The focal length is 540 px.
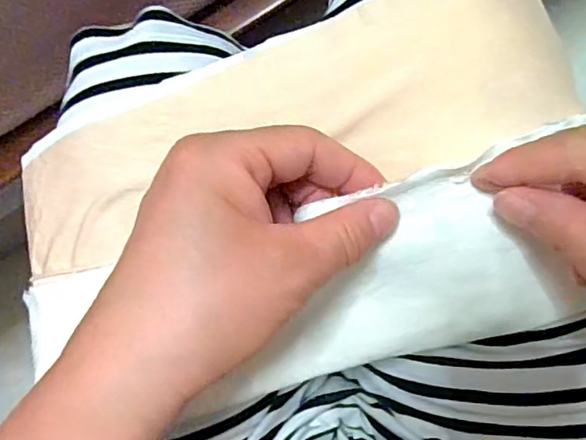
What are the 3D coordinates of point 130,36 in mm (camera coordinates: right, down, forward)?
(-80, -90, 265)

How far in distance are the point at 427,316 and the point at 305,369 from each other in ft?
0.201

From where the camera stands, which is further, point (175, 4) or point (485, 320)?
point (175, 4)

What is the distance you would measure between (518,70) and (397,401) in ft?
0.573

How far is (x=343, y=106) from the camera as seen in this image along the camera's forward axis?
0.229 m

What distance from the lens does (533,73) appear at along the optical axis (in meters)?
0.222

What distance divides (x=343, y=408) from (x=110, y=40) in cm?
23.0

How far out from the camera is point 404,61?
0.222 meters

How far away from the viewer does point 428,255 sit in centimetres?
22.7

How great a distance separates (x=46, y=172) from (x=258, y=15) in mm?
178

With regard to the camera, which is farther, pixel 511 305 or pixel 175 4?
pixel 175 4

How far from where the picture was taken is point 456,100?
0.218 m

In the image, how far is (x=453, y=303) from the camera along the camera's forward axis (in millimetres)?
232

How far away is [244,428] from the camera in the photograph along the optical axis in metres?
0.275

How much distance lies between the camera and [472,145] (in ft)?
0.716

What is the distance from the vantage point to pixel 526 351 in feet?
0.772

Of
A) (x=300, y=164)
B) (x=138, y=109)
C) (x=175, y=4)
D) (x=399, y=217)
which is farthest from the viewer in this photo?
(x=175, y=4)

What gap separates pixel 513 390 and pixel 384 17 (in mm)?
178

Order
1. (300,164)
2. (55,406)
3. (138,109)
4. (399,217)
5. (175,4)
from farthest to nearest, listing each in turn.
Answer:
1. (175,4)
2. (138,109)
3. (399,217)
4. (300,164)
5. (55,406)

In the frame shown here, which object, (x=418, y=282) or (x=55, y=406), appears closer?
(x=55, y=406)

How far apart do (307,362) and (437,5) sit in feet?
0.544

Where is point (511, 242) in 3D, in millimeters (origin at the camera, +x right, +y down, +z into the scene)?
(91, 9, 222)

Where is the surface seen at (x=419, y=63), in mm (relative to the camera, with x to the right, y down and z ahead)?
(53, -65, 221)
